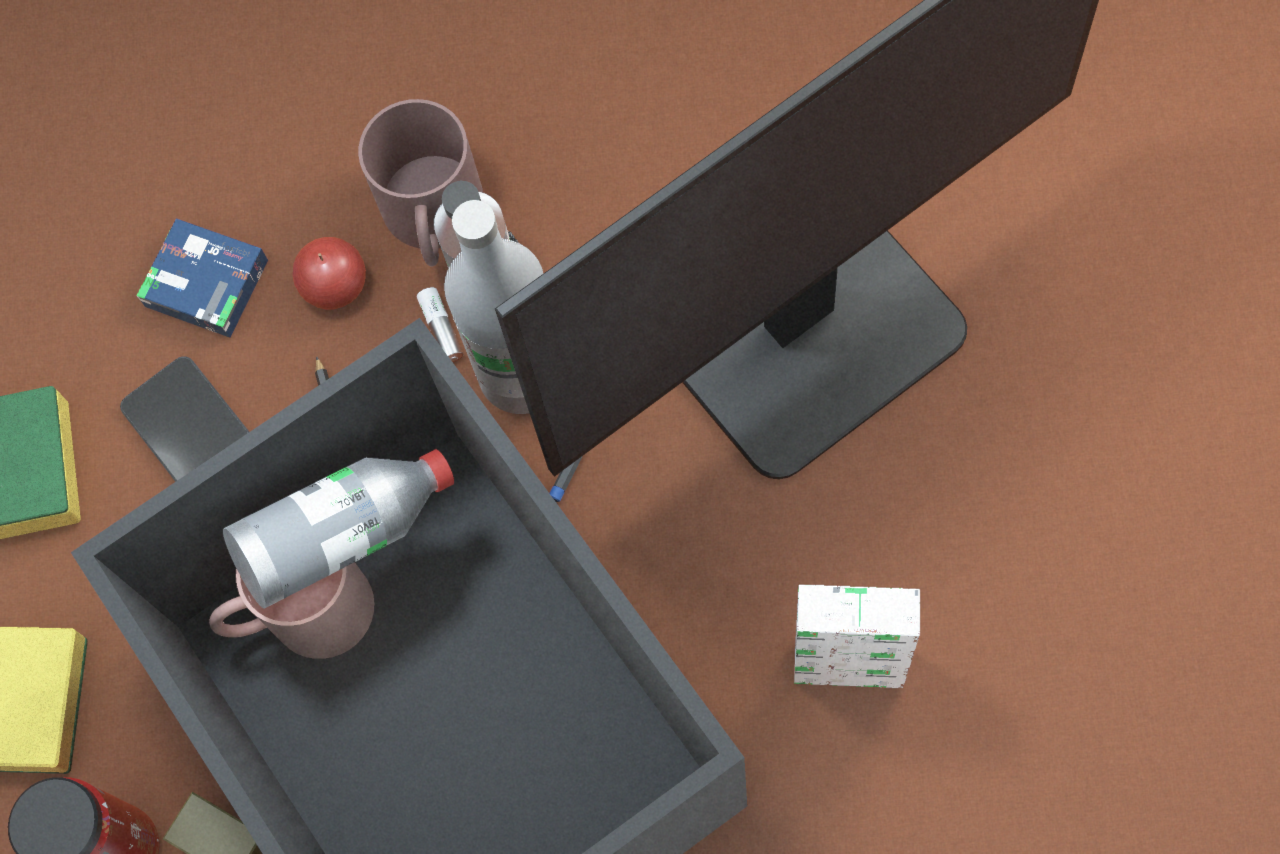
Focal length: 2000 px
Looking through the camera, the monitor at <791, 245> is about 145 cm away.
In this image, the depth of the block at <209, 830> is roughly 152 cm.
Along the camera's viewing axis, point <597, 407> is 145 cm out.
